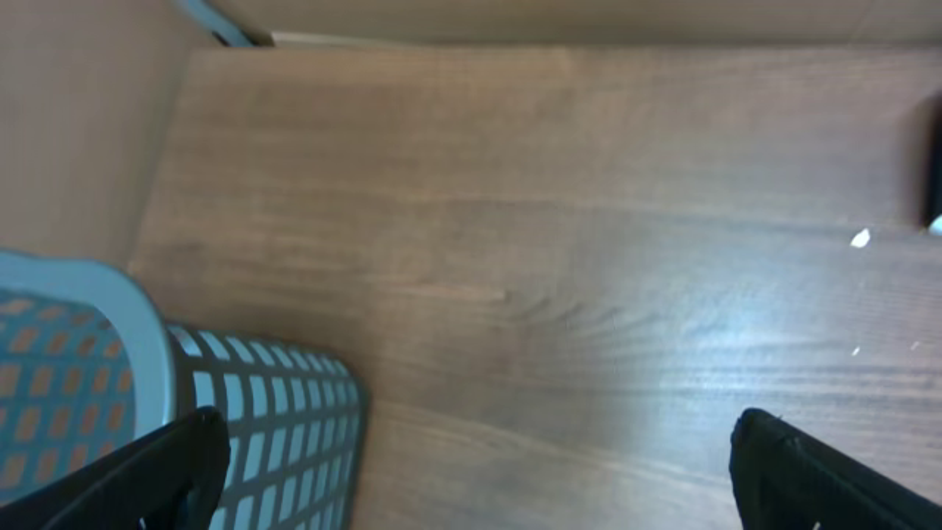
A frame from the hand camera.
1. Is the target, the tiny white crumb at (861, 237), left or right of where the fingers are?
Right.
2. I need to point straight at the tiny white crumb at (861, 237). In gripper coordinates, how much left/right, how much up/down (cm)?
Right: 31.1 centimetres; down: 7.3 centimetres.
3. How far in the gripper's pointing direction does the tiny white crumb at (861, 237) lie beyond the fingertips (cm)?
28.1 centimetres.
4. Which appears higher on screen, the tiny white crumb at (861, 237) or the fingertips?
The tiny white crumb at (861, 237).
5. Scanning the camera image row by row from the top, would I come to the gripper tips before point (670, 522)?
Yes.
